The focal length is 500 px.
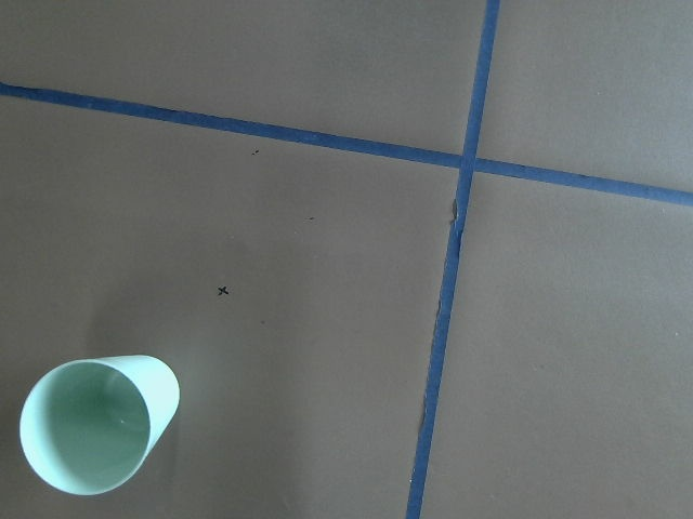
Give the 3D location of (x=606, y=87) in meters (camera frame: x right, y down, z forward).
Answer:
(0.198, -0.131, 0.382)

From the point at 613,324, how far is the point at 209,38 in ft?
1.23

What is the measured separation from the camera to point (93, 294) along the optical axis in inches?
14.53

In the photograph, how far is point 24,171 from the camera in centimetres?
37.1

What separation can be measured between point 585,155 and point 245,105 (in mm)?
260

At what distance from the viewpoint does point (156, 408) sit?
1.010ft

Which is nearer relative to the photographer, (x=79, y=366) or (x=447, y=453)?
(x=79, y=366)

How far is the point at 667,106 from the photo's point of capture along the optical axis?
1.256 feet

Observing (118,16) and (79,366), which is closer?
(79,366)

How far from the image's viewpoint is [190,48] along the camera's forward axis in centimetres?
37.7

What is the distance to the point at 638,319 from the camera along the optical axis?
37.7 centimetres

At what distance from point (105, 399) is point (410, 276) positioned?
23.8 cm

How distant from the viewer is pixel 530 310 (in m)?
0.38

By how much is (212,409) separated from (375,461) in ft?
0.41

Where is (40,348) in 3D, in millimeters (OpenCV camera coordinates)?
(-226, 67, 367)

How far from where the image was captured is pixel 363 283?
374mm

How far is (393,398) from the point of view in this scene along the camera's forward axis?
372mm

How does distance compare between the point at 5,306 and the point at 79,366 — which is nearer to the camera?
the point at 79,366

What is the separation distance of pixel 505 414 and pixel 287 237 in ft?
0.69

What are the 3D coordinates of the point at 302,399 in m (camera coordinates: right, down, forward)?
(-0.033, 0.105, 0.370)

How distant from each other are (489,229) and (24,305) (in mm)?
350
